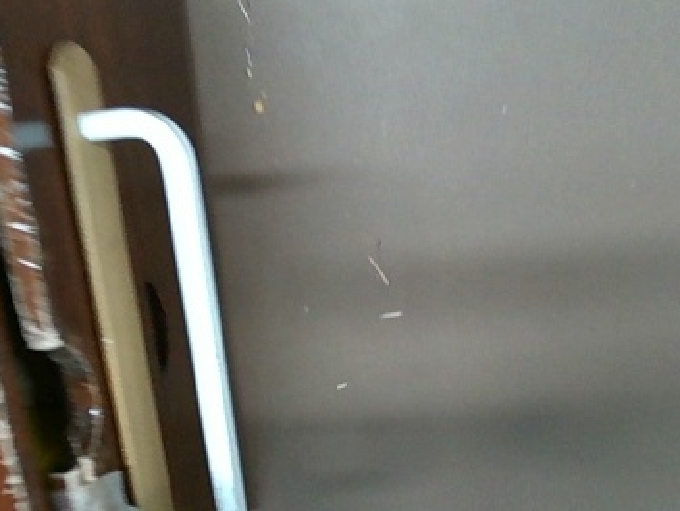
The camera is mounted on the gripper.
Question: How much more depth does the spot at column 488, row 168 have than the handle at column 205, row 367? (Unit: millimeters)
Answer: 137

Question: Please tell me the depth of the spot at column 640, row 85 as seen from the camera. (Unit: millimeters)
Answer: 356

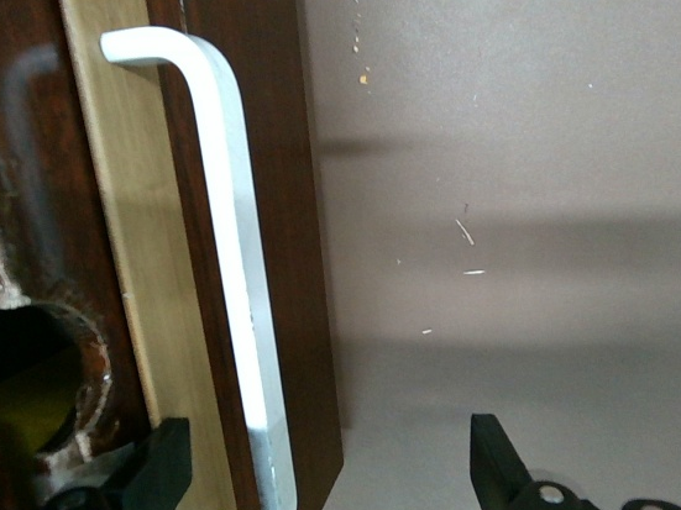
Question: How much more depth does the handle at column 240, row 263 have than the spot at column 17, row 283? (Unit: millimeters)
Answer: 24

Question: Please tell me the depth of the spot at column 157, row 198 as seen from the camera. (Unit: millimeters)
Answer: 137

